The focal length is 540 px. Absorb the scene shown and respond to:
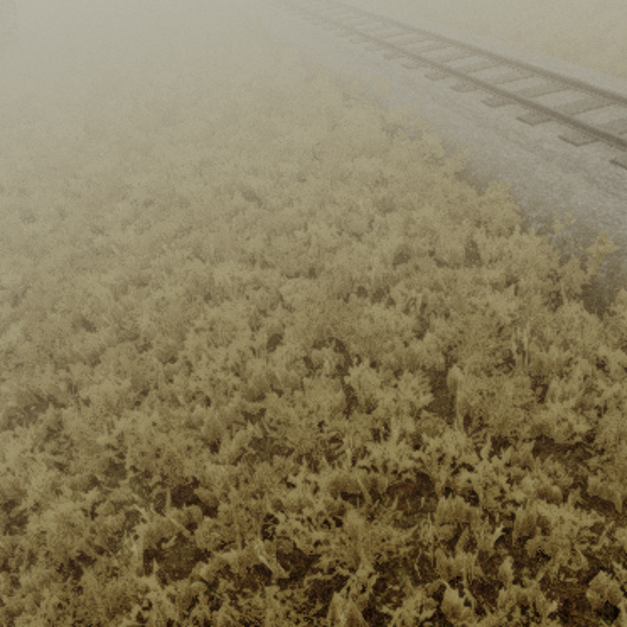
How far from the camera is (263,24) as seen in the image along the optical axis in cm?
2103

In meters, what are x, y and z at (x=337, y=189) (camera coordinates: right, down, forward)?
(0.45, -2.28, 9.61)

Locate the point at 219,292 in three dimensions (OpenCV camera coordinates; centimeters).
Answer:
(-134, -34, 791)

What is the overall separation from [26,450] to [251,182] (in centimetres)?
568

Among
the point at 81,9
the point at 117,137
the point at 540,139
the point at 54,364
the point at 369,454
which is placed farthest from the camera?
the point at 81,9

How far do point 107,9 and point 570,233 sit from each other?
29415 mm

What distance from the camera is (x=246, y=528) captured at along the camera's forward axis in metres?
4.92

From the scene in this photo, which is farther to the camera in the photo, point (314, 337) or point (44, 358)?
point (44, 358)

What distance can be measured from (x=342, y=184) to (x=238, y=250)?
2326 mm

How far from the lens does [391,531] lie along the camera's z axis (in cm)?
460

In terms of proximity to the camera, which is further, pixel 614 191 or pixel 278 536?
pixel 614 191

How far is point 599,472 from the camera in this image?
470 cm

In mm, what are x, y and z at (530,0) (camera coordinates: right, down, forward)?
(8361, -12079, 19260)

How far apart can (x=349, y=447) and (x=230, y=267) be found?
3249 mm

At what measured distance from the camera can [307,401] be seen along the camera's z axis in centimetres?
562

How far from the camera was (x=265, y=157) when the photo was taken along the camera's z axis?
1123 centimetres

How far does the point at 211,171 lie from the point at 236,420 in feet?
20.1

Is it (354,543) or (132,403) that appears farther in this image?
(132,403)

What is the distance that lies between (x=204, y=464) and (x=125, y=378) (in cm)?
179

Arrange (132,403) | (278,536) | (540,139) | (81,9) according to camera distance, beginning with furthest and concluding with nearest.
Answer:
(81,9) → (540,139) → (132,403) → (278,536)

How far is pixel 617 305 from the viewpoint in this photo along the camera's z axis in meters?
6.30

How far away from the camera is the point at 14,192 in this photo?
11033 millimetres

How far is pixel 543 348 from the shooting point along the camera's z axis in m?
5.95
